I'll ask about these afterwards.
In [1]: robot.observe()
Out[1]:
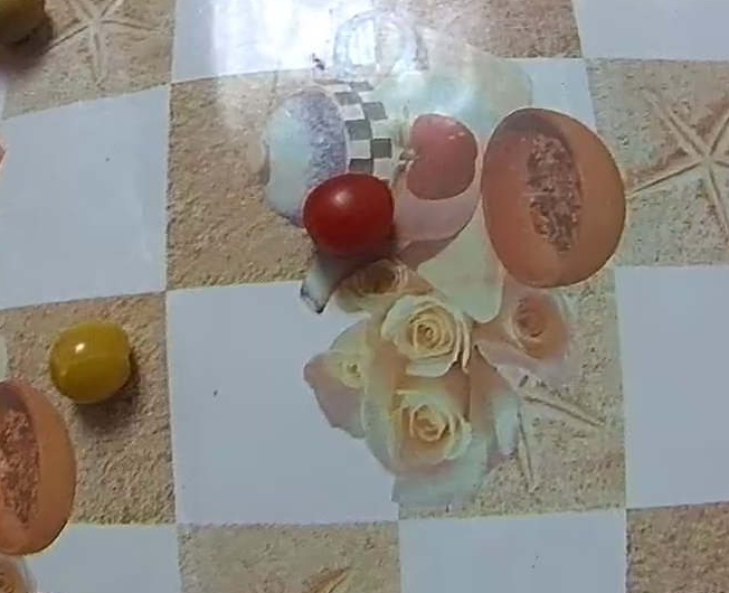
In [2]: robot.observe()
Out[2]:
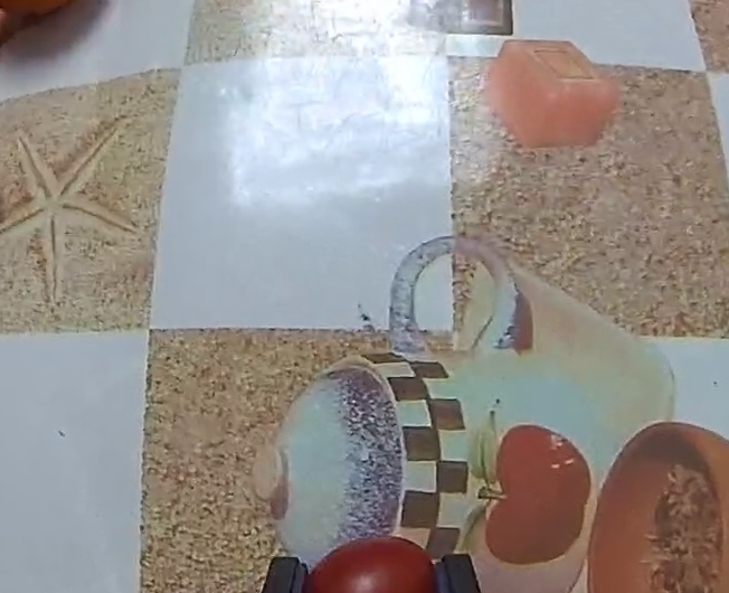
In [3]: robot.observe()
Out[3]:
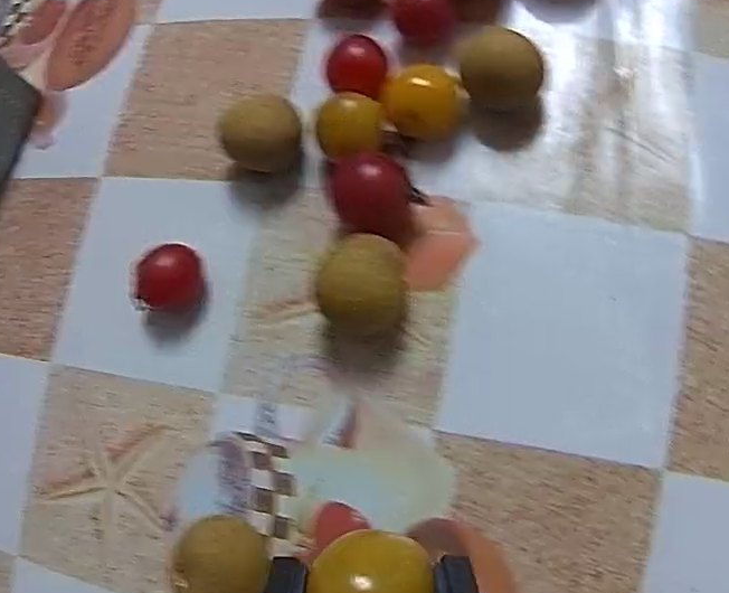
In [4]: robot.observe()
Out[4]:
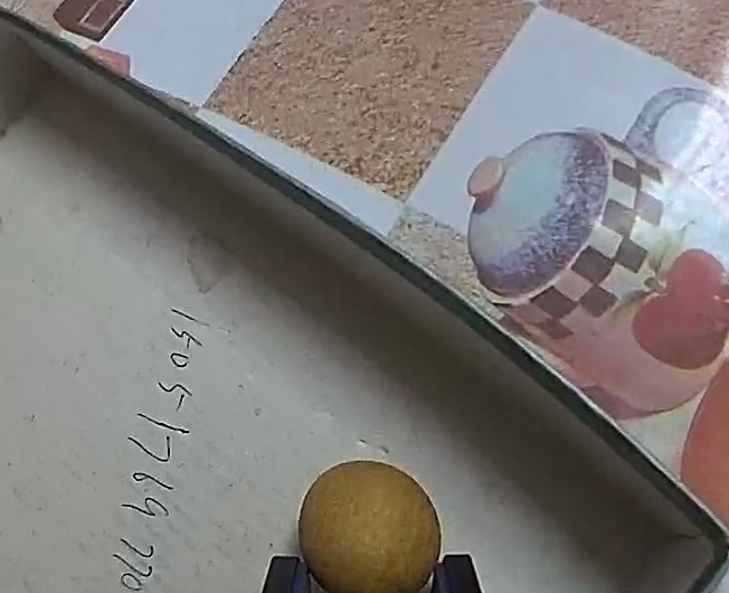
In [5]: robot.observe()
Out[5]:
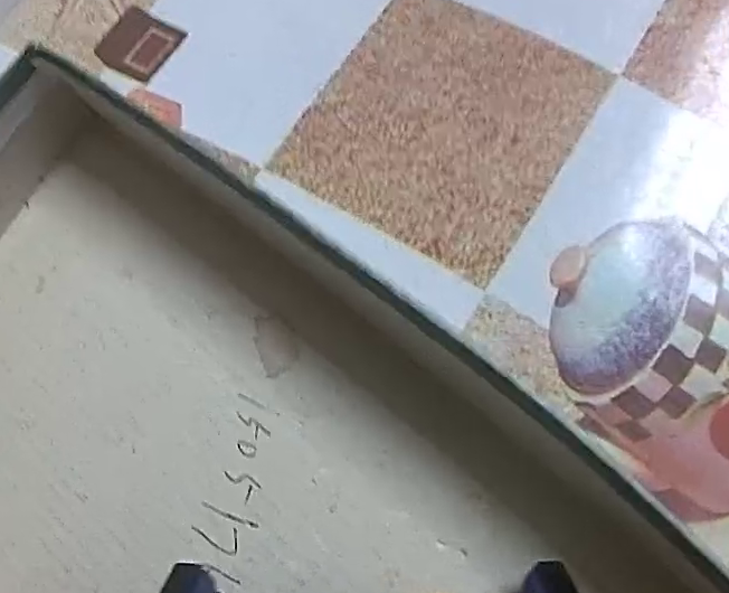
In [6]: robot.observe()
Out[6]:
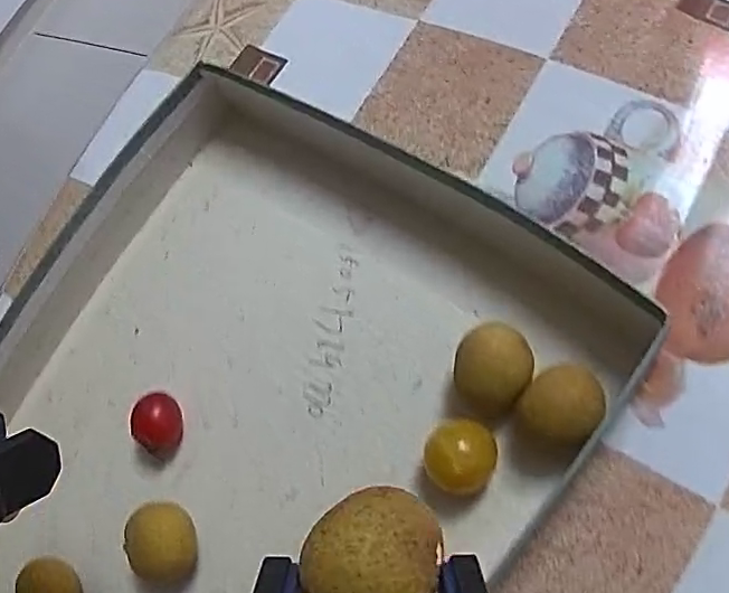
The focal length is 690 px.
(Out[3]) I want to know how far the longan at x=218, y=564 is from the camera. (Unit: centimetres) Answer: 15.9 cm
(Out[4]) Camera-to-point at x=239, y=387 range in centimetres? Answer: 14.4 cm
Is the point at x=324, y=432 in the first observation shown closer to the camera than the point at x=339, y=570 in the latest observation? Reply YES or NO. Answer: NO
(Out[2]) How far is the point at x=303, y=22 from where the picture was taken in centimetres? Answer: 16.0 cm
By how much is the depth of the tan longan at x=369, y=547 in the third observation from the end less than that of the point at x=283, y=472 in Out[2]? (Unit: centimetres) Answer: 2.1 cm
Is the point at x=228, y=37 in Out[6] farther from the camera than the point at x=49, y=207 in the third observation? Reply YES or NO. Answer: YES
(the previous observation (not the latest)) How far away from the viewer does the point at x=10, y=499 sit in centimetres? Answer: 15.2 cm
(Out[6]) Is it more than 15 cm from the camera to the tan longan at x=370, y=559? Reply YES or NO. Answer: NO
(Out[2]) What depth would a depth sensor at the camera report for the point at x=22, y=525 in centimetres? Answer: 13.3 cm
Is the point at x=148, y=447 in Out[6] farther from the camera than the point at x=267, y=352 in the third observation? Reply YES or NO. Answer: YES
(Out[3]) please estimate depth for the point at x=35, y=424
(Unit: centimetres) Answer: 20.6 cm
